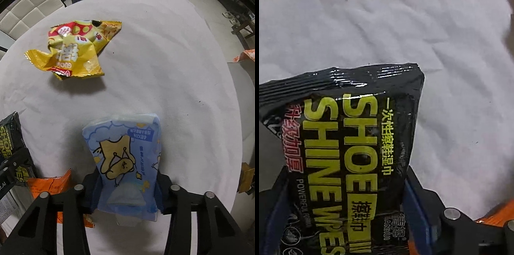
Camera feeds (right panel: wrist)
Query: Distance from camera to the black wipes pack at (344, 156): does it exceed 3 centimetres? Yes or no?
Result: Yes
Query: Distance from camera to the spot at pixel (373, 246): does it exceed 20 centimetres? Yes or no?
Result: No
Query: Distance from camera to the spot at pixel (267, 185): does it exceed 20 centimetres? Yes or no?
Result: No
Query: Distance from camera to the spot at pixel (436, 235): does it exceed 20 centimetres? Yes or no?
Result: No
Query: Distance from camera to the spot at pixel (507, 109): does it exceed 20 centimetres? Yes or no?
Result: No
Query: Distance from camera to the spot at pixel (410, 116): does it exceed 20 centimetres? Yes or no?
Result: No
